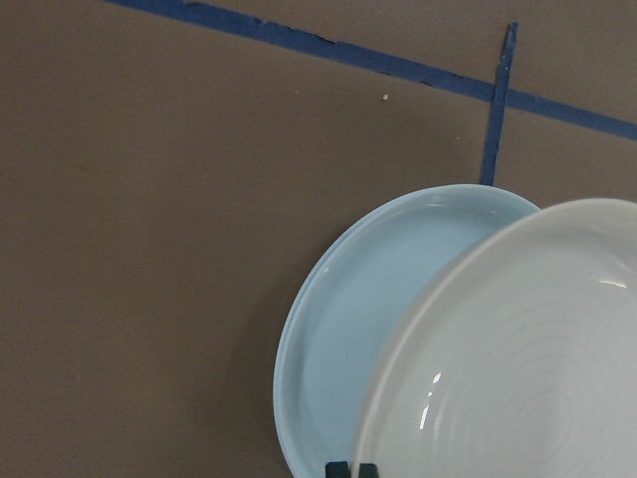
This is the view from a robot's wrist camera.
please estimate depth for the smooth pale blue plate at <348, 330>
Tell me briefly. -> 23.6cm or so.
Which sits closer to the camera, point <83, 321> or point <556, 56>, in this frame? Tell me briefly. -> Point <83, 321> sits closer.
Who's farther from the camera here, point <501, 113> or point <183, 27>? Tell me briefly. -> point <501, 113>
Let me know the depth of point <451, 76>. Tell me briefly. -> Estimated at 24.6cm.
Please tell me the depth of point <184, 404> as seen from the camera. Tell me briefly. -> Roughly 21.5cm from the viewpoint.
